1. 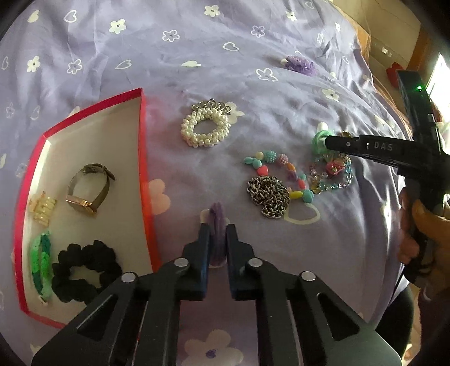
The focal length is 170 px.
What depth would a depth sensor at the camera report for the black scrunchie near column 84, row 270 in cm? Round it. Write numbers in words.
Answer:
eleven centimetres
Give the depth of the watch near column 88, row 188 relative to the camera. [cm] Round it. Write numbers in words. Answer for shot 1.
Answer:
sixteen centimetres
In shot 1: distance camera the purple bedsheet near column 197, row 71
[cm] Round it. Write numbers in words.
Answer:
twenty-five centimetres
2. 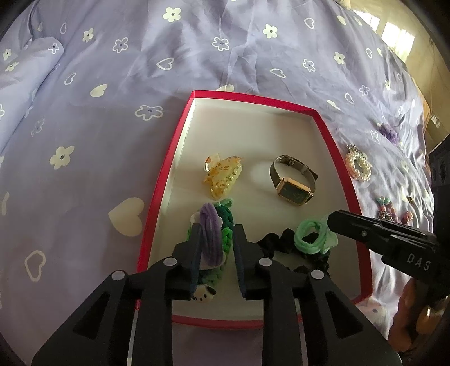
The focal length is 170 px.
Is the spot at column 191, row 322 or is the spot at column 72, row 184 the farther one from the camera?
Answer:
the spot at column 72, row 184
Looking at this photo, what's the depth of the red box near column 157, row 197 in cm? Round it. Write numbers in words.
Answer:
fifteen centimetres
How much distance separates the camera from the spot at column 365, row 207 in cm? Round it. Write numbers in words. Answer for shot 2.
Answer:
eighteen centimetres
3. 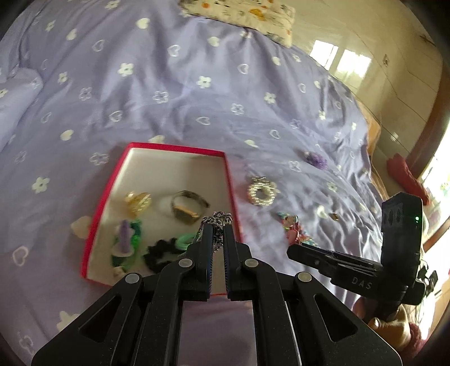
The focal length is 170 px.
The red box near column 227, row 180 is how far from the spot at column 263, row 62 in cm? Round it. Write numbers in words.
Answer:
forty-seven centimetres
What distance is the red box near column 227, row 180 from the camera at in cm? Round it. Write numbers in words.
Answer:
thirty-three centimetres
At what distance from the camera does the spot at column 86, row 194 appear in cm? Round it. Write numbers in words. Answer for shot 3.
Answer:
twenty-four centimetres
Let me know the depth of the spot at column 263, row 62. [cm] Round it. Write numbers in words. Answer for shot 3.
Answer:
forty-eight centimetres
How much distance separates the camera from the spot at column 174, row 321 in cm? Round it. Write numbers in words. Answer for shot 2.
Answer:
nine centimetres
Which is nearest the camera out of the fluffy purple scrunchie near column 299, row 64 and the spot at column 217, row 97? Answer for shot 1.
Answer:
the spot at column 217, row 97
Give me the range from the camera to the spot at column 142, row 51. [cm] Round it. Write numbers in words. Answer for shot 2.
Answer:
twenty-seven centimetres
